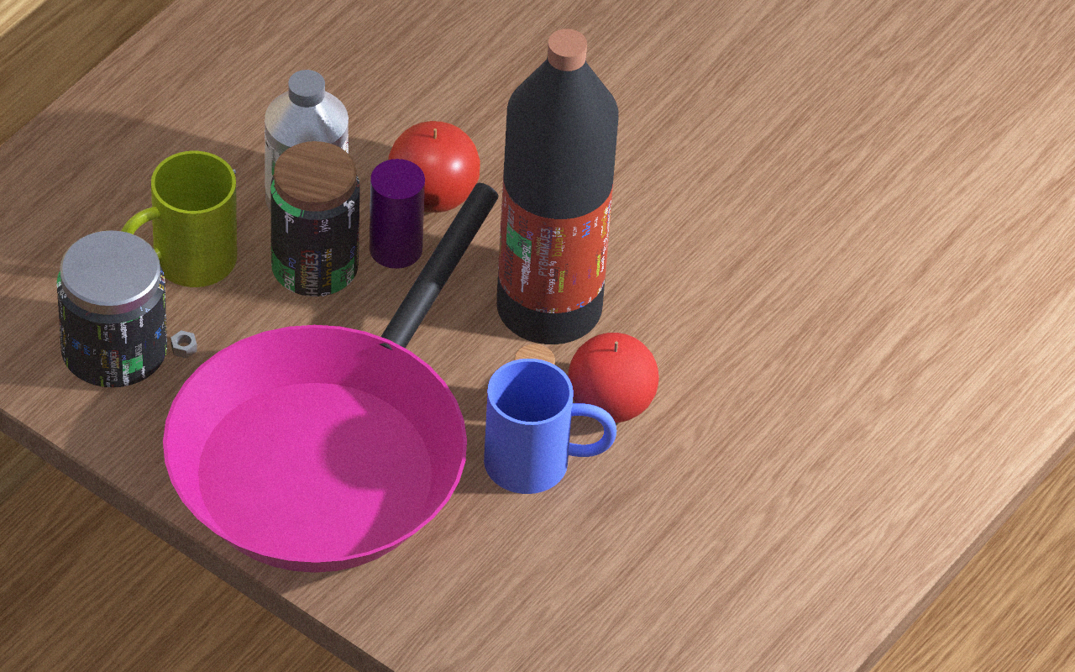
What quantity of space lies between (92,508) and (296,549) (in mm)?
944

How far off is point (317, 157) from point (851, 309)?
46.3 cm

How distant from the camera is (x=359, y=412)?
11.480 feet

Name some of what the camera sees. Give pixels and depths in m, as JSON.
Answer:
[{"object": "cylinder", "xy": [396, 213], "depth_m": 3.552}, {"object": "jar", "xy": [315, 218], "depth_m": 3.500}]

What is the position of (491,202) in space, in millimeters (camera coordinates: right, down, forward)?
(-38, -110, 3566)

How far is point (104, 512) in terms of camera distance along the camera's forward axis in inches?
169.84

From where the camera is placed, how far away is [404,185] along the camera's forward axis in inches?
139.71

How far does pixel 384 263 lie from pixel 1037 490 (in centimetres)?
102.8

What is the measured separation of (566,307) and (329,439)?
0.223 metres

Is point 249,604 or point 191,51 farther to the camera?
point 249,604

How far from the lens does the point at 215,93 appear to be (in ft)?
12.216

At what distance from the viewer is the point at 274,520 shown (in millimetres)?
3425

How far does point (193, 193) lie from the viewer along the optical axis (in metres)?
3.592

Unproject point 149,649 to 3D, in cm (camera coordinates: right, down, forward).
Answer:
(-37.7, 30.4, 420.9)

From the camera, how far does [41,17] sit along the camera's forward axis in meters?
3.896

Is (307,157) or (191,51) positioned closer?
(307,157)

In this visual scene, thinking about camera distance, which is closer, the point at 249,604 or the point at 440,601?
the point at 440,601

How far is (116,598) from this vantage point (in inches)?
167.19
